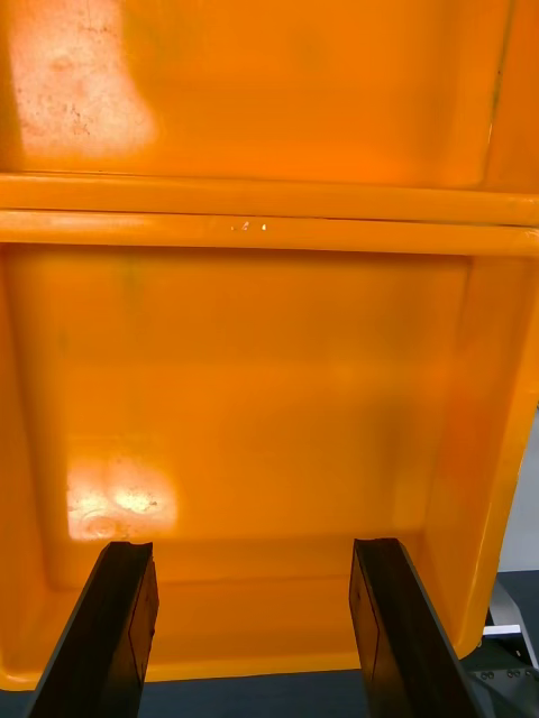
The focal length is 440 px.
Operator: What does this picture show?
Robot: Two dark gripper fingers reach over a pair of empty orange bins placed side by side, with a dark surface visible below.
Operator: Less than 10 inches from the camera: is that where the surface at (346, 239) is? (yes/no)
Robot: yes
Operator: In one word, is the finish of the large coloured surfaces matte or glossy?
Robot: Glossy
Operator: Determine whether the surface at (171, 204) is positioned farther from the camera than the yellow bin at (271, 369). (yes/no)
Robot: no
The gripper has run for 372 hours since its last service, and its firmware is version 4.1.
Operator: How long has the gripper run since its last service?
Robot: 372 hours
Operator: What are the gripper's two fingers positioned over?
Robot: Empty orange bins
